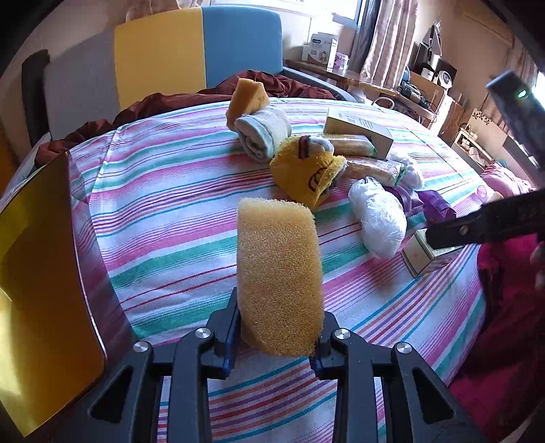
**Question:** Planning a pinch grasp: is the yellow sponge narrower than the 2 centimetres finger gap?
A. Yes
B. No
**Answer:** B

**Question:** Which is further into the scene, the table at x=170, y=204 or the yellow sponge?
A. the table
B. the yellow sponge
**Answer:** A

